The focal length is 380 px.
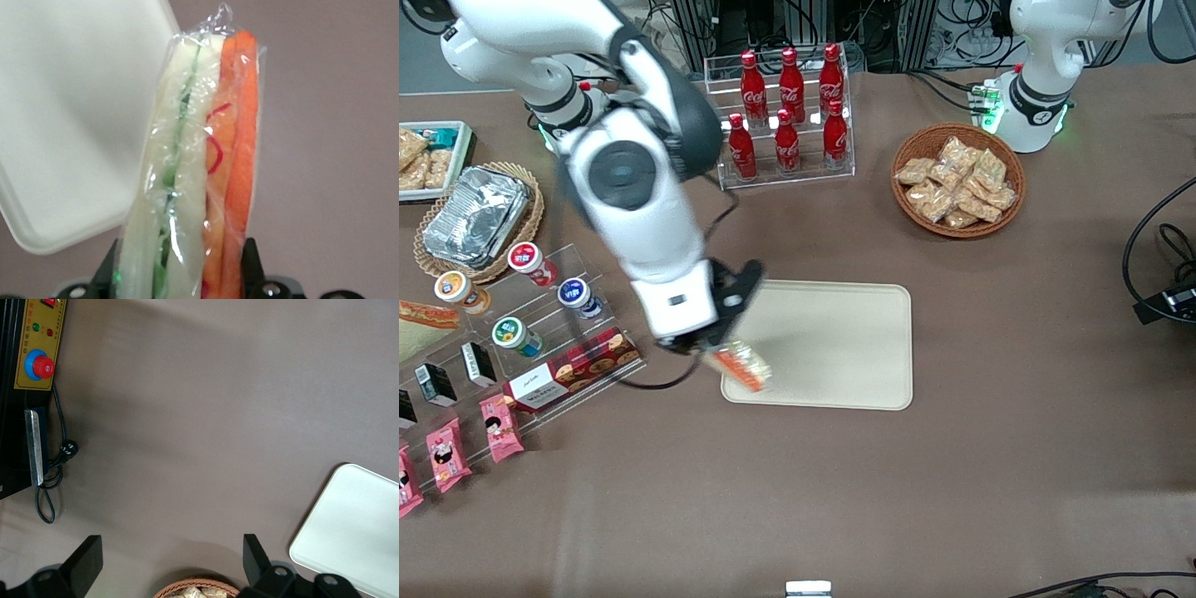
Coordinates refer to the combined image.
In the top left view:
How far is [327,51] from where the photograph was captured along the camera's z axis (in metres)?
0.448

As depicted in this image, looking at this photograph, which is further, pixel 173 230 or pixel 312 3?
pixel 312 3

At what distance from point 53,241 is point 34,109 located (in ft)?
0.509

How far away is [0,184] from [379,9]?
49.4cm

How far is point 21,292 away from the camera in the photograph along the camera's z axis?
0.468m

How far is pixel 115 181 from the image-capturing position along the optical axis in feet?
1.487

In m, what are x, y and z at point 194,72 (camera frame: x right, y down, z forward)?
(-0.002, -0.038, 0.185)

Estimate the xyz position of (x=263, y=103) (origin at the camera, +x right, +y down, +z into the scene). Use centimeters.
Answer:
(7.7, -5.5, 45.3)

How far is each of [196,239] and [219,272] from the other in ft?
0.047

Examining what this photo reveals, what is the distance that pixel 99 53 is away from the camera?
435mm

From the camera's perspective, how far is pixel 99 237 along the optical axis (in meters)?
0.464

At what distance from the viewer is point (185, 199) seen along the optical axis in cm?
15.0

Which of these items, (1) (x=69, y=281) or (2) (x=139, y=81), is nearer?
(2) (x=139, y=81)

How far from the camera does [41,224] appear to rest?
455 mm

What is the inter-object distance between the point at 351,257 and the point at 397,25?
29.4 cm

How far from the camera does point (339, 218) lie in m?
0.478

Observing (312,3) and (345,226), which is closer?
(312,3)
